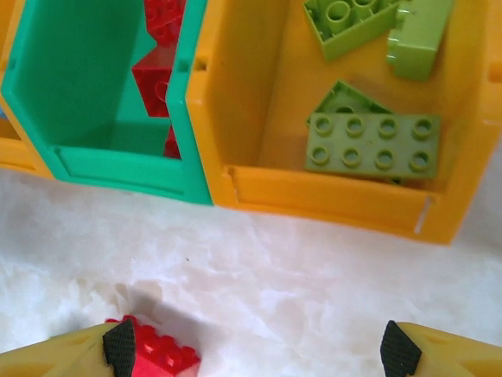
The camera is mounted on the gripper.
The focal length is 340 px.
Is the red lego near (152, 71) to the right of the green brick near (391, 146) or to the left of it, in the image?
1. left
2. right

1. left

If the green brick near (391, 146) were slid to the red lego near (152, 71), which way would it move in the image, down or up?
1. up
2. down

1. up

